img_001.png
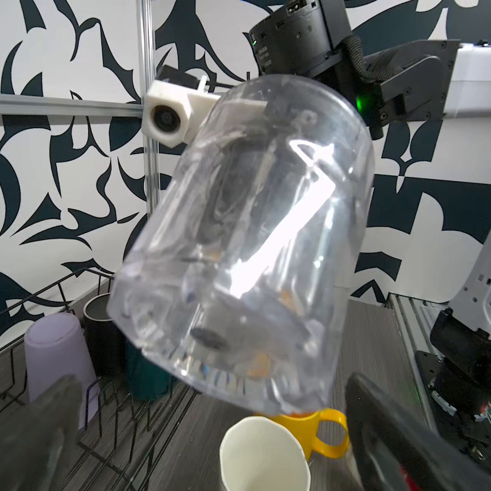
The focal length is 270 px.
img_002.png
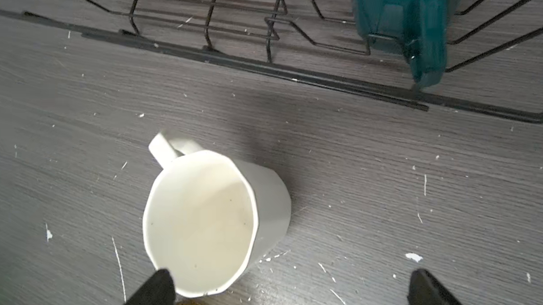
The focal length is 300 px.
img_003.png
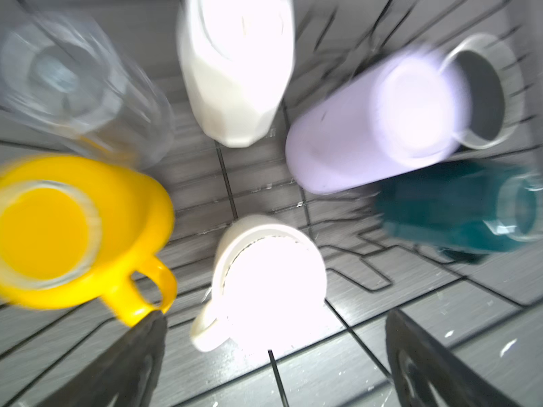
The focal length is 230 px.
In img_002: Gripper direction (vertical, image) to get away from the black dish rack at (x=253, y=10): down.
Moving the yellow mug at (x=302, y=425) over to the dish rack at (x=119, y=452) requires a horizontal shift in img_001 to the left.
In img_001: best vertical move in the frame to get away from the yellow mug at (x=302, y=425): up
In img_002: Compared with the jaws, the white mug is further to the left in the image.
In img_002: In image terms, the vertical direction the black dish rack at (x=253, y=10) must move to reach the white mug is down.
